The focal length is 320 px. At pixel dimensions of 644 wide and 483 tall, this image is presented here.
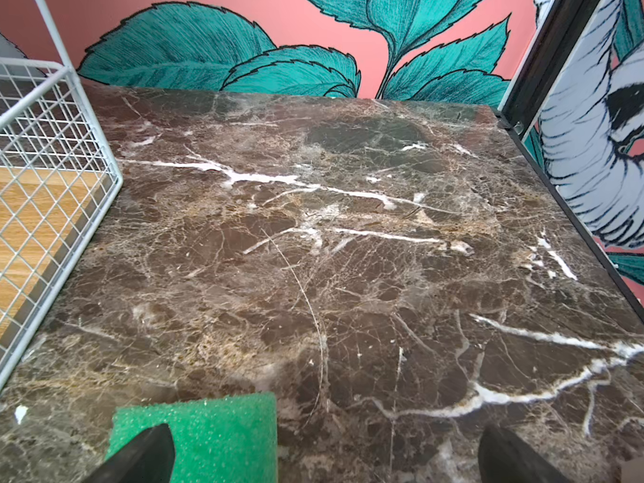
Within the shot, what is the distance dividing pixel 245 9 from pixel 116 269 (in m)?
0.304

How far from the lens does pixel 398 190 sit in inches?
11.13

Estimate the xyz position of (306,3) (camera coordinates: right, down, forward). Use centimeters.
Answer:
(-1.7, -24.2, 36.4)

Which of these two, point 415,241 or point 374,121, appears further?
point 374,121

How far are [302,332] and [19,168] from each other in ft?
0.821

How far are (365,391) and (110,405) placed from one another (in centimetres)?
13.0

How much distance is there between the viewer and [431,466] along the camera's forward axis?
0.148 metres

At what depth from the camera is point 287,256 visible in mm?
226

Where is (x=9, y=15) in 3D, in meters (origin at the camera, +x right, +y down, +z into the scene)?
(-0.339, -0.228, 0.360)

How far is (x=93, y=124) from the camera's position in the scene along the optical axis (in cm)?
21.4

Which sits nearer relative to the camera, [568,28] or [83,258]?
[83,258]

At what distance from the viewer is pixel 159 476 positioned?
3.34 inches

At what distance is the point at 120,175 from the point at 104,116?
117mm

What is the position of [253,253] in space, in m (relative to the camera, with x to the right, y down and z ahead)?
(-0.048, 0.009, 0.224)

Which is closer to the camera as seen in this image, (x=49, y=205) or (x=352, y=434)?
(x=352, y=434)

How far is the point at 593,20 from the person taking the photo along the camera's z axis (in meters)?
0.358

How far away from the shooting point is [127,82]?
409 millimetres

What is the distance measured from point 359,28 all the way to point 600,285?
1.109ft

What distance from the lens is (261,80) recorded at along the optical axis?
1.355 ft

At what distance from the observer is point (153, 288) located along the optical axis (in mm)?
201

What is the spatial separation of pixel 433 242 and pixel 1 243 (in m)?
0.289

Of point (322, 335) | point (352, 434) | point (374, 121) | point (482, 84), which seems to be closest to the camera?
point (352, 434)

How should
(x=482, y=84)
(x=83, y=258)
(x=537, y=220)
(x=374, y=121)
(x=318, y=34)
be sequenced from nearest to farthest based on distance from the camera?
(x=83, y=258)
(x=537, y=220)
(x=374, y=121)
(x=318, y=34)
(x=482, y=84)
